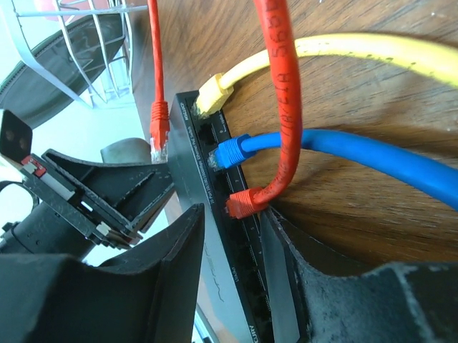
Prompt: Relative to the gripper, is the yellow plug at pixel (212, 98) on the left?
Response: yes

